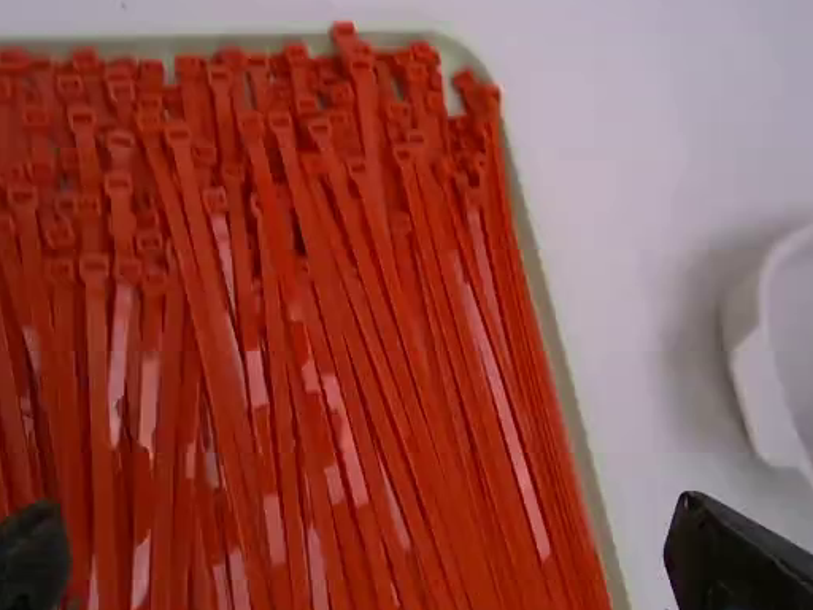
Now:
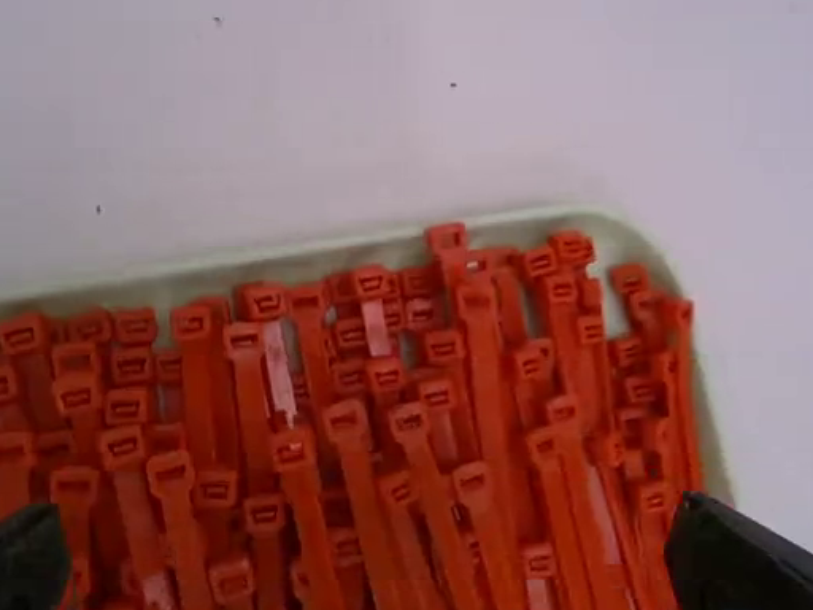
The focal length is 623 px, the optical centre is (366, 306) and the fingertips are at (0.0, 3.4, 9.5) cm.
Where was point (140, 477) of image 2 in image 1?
[160, 139]
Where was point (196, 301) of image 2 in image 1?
[189, 56]
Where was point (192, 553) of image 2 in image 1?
[192, 180]
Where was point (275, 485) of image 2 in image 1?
[239, 156]
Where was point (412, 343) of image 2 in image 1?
[322, 98]
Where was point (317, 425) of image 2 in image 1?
[264, 128]
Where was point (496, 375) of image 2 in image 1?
[373, 111]
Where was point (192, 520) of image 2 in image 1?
[192, 163]
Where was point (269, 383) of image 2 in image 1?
[234, 103]
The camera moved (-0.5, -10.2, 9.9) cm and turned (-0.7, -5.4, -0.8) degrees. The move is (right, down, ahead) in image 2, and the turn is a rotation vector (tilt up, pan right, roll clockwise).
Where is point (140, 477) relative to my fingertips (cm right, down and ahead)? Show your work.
In image 1: (160, 139)
Lens distortion: small
Corrected for the turn = (160, 139) rotated by (0.7, 5.4, 0.8) degrees = (225, 133)
Shift in y = 133 − 477 = -344 px
Pixels from centre = 133 − 306 = -173 px
Depth = (focal length × move down − pixels from centre × move ahead) / shift = (623 × (-10.2) − (-173) × 9.9) / (-344) = (-6354.6 − (-1712.7)) / (-344) = -4641.9 / (-344) = 13.5 cm
Right of the camera = (x − centre x) × depth / focal length = (140 − 366) × 13.5 / 623 = -4.9 cm
Down from the camera = (y − centre y) × depth / focal length = (477 − 306) × 13.5 / 623 = 3.7 cm
From the fingertips = (right, down, depth) − fingertips = (-4.9, 3.7, 13.5) − (0.0, 3.4, 9.5) = (-4.9, 0.3, 4.0) cm
Would the fingertips close on that exact spot? no
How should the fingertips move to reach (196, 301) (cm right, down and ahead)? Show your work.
In image 1: (189, 56)
Lens distortion: small
Corrected for the turn = (189, 56) rotated by (0.7, 5.4, 0.8) degrees = (254, 51)
Shift in y = 51 − 301 = -250 px
Pixels from centre = 51 − 306 = -255 px
Depth = (focal length × move down − pixels from centre × move ahead) / shift = (623 × (-10.2) − (-255) × 9.9) / (-250) = (-6354.6 − (-2524.5)) / (-250) = -3830.1 / (-250) = 15.3 cm
Right of the camera = (x − centre x) × depth / focal length = (196 − 366) × 15.3 / 623 = -4.2 cm
Down from the camera = (y − centre y) × depth / focal length = (301 − 306) × 15.3 / 623 = -0.1 cm
From the fingertips = (right, down, depth) − fingertips = (-4.2, -0.1, 15.3) − (0.0, 3.4, 9.5) = (-4.2, -3.5, 5.8) cm
Would the fingertips close on that exact spot? no
